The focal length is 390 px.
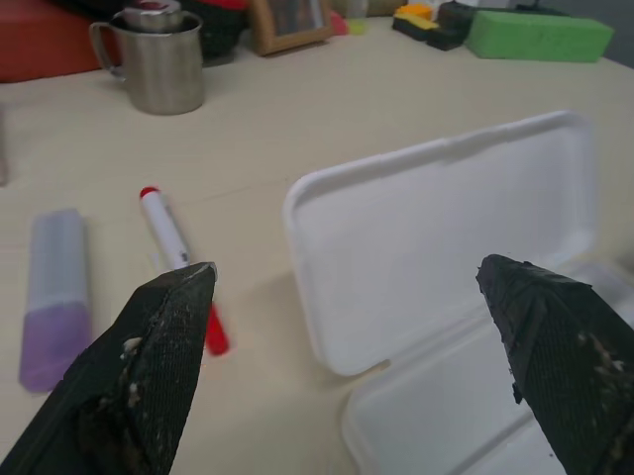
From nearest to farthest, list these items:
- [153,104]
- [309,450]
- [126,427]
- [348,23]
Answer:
[126,427], [309,450], [153,104], [348,23]

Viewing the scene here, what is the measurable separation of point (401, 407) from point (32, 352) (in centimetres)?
17.5

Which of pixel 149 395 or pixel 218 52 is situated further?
pixel 218 52

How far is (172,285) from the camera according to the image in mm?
79

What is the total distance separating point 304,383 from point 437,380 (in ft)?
0.22

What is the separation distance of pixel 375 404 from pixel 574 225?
0.569ft

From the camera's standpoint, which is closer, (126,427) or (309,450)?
(126,427)

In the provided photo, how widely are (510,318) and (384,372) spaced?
11.8 centimetres

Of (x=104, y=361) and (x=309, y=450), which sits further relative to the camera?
(x=309, y=450)

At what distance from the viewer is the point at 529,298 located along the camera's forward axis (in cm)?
8.0

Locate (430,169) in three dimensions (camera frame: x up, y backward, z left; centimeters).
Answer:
(3.3, -18.7, -5.4)

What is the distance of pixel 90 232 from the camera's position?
0.845 feet

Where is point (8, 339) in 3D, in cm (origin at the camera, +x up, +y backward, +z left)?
(-5.2, -19.8, 15.8)

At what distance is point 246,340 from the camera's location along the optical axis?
204mm

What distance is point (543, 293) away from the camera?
0.249ft

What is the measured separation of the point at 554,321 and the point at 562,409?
16 millimetres

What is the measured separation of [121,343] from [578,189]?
10.33 inches

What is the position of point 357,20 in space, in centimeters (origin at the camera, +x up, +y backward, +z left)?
(34.8, -61.4, -6.4)

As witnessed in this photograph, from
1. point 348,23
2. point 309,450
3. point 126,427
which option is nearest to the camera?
point 126,427

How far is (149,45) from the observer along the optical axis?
1.090ft

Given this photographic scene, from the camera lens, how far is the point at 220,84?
43.7cm

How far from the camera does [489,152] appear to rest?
0.20 metres

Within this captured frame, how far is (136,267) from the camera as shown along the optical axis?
239mm
